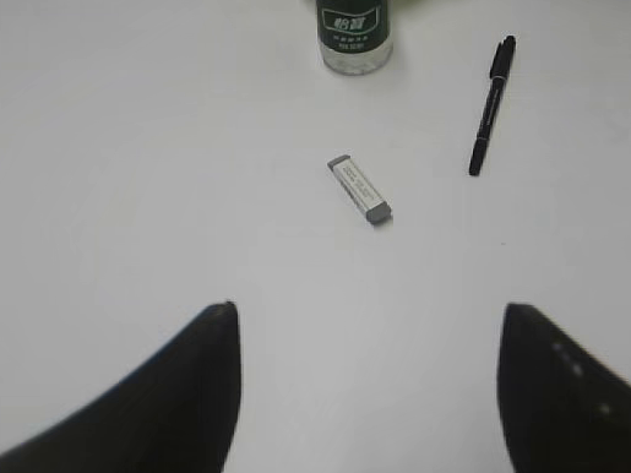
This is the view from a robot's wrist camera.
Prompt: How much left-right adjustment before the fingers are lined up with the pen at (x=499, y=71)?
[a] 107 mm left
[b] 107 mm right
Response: b

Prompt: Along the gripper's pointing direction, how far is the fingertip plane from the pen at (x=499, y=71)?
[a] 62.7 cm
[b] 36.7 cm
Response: b

